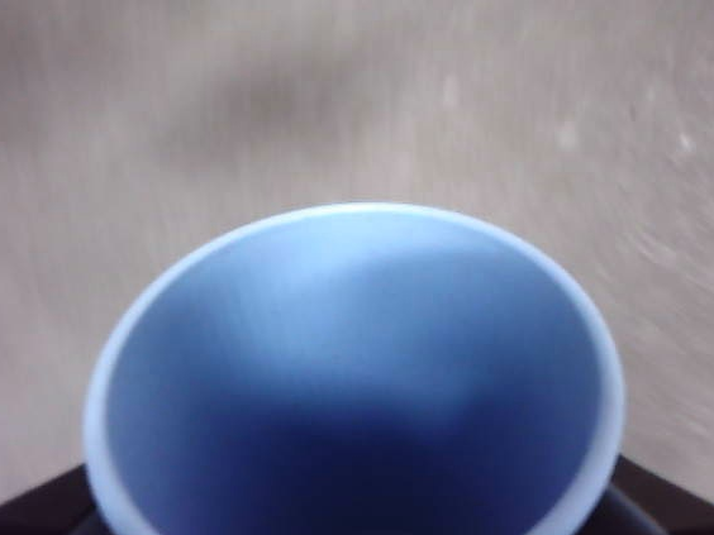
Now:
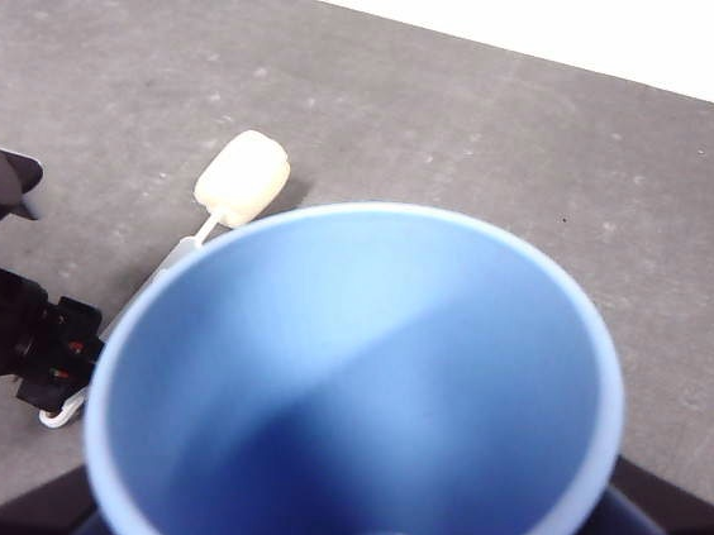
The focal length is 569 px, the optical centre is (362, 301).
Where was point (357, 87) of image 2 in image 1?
out of view
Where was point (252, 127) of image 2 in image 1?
out of view
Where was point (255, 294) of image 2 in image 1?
moved
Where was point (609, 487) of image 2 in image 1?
on the gripper
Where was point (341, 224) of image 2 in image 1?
moved
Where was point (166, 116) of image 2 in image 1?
out of view
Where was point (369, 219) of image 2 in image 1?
moved
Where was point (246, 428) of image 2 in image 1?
moved
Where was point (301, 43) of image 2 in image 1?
out of view
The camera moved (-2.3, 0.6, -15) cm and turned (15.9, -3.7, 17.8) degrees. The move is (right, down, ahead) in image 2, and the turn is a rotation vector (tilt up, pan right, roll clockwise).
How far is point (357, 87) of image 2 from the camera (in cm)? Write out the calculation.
In image 1: out of view, so can't triangulate
Depth by eye ~ 64.6 cm
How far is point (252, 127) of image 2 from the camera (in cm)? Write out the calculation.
In image 1: out of view, so can't triangulate
Depth by eye ~ 58.9 cm
